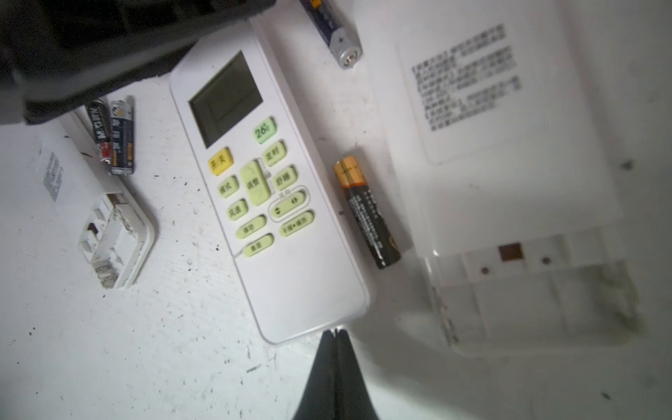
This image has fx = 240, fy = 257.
Quick check: how far is the face-up remote at (261, 189) from the spot at (457, 236), in centimeters?
Answer:
7.4
Distance from the blue battery at (334, 33) to the orange-and-black battery at (368, 214), in centimeters?
Answer:
6.8
quick q: the back-up remote at (501, 145) under 3.1 cm from the cam?
Answer:
no
is the spot at (457, 236) further away than 6 cm from cam
Answer:
yes
Please determine whether the spot at (79, 375) is closer to the camera than the orange-and-black battery at (368, 214).
Answer:
no
How far is the back-up remote at (501, 145) located from the spot at (581, 244), in centimeters?
Answer:
3.3
Estimate the camera's range to the blue battery at (334, 33). I need it in centimeters.
Answer:
9.2
